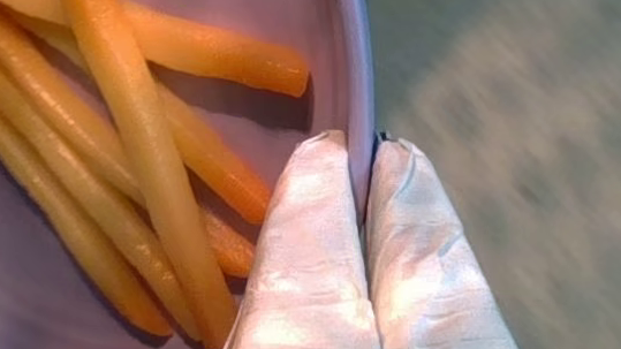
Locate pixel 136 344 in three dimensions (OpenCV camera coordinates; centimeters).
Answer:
(-4.6, 4.4, 19.1)

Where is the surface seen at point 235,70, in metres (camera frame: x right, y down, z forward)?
(-0.015, -0.020, 0.147)

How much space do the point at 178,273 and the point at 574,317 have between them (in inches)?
4.75

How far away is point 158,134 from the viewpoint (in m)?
0.148

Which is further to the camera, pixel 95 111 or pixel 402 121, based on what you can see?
pixel 402 121

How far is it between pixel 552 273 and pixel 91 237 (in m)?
0.128

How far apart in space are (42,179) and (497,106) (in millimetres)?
121

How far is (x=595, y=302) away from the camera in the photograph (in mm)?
211

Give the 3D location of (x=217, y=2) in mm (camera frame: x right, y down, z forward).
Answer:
(-19, -35, 153)

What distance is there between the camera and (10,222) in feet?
0.677

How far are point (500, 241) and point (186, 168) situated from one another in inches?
4.13

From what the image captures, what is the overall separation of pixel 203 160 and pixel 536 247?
10.7cm

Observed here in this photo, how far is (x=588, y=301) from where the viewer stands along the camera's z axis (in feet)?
0.695

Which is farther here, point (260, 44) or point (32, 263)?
point (32, 263)

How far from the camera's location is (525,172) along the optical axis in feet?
0.683

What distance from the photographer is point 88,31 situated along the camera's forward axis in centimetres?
14.6

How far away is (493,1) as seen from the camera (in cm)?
19.8

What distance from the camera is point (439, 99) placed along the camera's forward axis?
8.32 inches

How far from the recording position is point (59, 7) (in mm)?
155

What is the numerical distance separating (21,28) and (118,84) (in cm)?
4.3

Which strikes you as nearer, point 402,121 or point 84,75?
point 84,75
